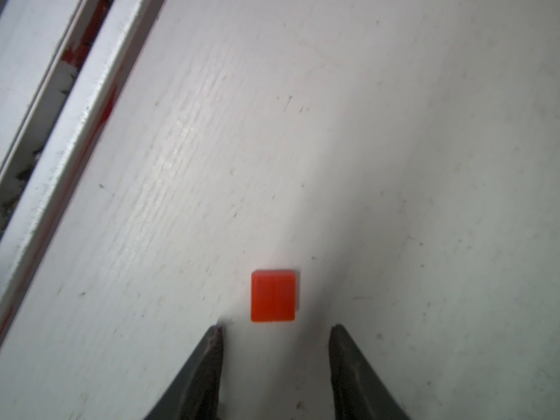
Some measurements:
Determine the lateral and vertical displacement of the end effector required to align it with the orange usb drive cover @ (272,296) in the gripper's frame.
left 2mm; up 13mm
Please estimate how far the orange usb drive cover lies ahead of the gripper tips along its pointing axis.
8mm
